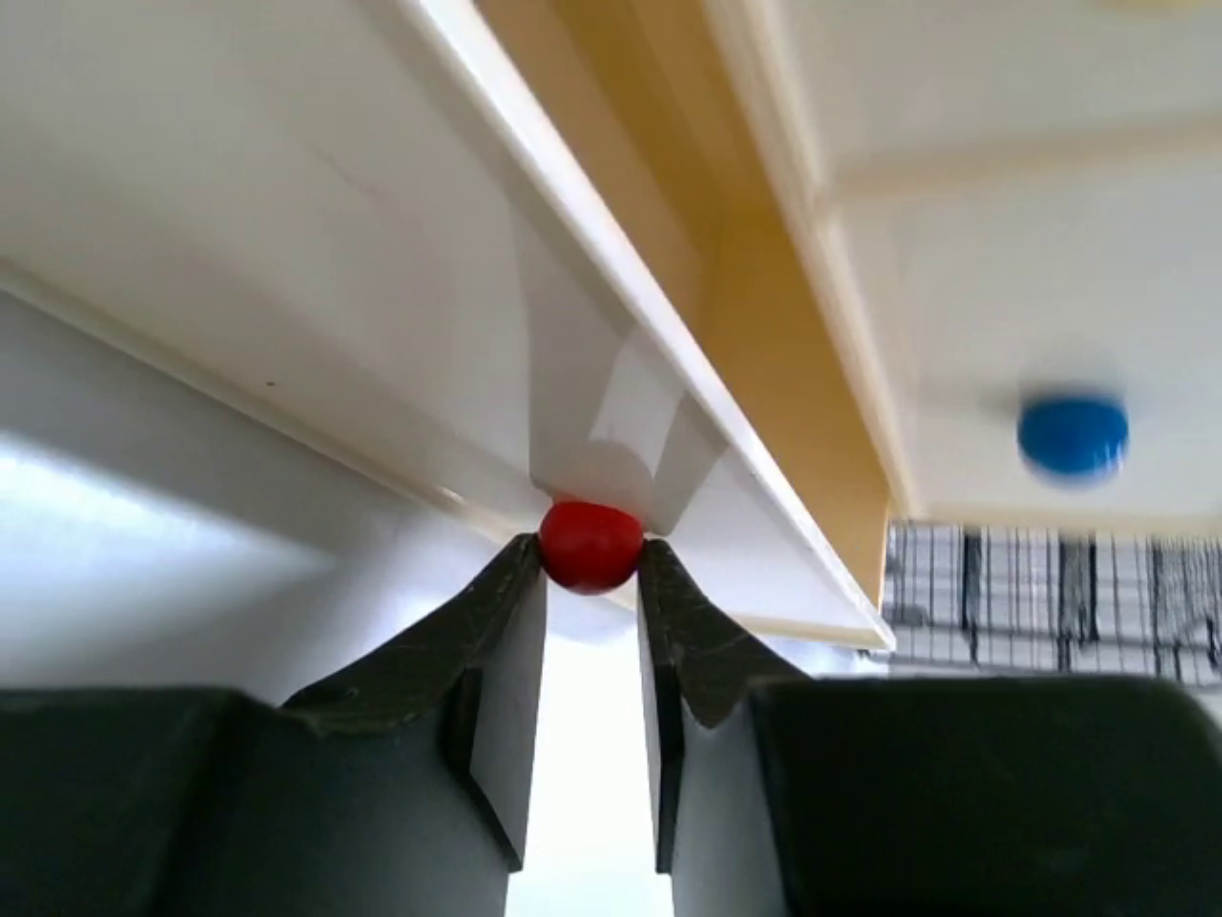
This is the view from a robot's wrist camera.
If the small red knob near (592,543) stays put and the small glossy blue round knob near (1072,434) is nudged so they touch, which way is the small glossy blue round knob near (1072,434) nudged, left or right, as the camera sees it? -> Left
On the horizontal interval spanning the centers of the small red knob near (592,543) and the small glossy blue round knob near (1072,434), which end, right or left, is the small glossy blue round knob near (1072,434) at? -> Right
